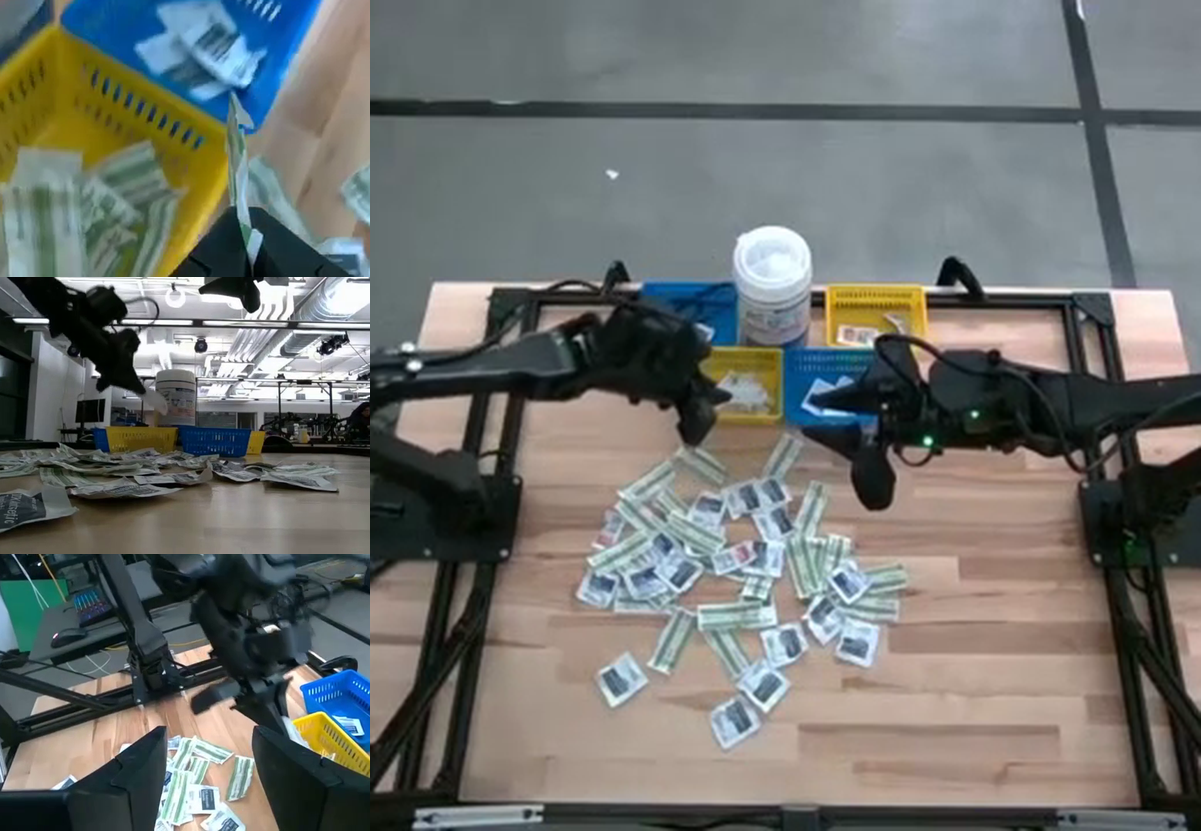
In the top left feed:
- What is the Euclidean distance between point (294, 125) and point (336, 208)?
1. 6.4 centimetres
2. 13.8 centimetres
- 1. 6.4 centimetres
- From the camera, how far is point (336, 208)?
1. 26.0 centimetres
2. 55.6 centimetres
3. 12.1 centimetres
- 1. 26.0 centimetres
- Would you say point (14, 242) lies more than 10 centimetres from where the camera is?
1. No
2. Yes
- 2. Yes
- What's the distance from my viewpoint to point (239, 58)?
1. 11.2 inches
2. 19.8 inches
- 1. 11.2 inches
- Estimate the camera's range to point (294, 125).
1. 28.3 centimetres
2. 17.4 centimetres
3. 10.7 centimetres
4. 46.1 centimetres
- 1. 28.3 centimetres
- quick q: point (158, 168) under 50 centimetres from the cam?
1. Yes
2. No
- 1. Yes
